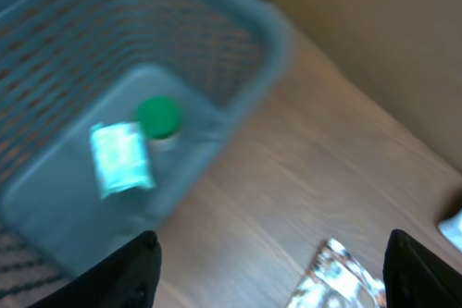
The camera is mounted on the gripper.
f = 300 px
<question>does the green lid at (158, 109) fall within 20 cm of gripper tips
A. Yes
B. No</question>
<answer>B</answer>
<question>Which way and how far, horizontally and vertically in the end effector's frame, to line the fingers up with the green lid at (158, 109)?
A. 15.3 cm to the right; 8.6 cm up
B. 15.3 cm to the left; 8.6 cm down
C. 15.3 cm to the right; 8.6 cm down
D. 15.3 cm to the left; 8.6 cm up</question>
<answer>B</answer>
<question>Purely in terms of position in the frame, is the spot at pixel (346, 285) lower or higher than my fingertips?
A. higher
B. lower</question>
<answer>B</answer>
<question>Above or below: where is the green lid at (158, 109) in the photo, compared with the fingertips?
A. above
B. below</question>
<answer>A</answer>
